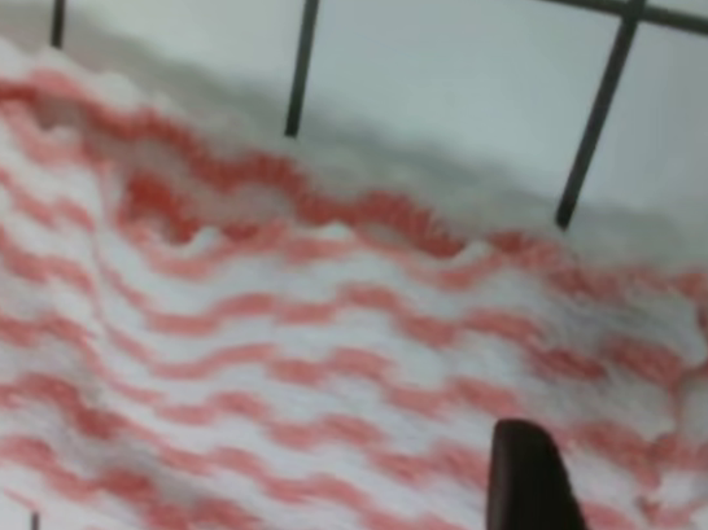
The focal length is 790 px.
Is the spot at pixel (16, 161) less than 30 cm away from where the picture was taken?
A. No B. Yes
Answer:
B
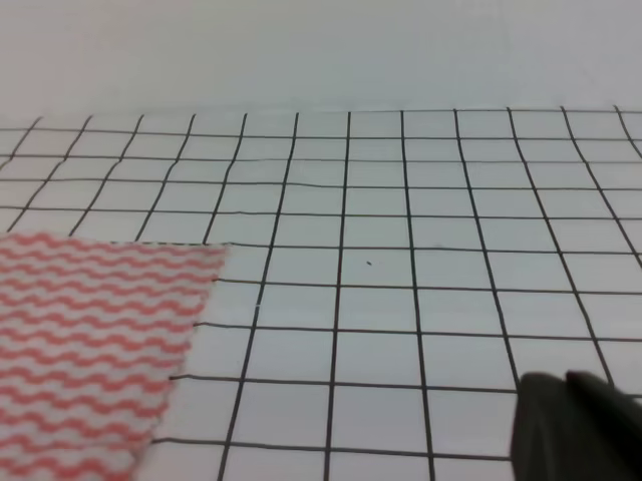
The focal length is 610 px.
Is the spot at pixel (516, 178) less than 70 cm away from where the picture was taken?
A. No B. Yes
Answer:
B
